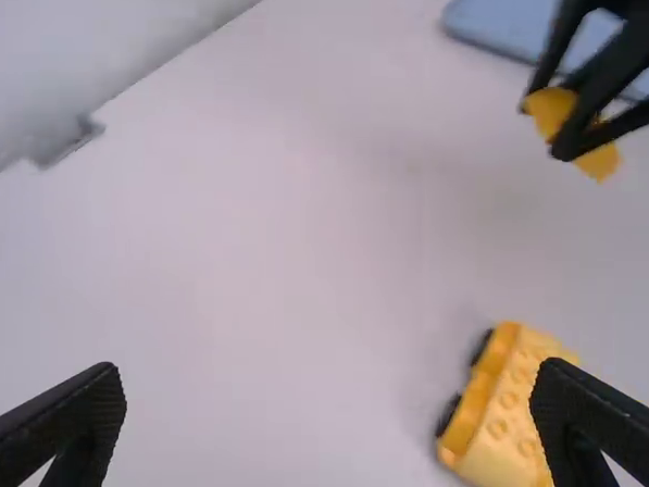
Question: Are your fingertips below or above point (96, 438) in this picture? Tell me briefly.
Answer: The fingertips appear above point (96, 438) in the picture.

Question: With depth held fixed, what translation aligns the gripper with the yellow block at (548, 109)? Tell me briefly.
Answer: Shift it 0.114 meters right and 0.033 meters up.

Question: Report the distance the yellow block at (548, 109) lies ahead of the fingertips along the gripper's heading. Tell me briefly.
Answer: I'd say 0.154 meters.

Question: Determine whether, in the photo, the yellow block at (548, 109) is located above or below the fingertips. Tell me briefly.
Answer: In the photo, the yellow block at (548, 109) is above the fingertips.

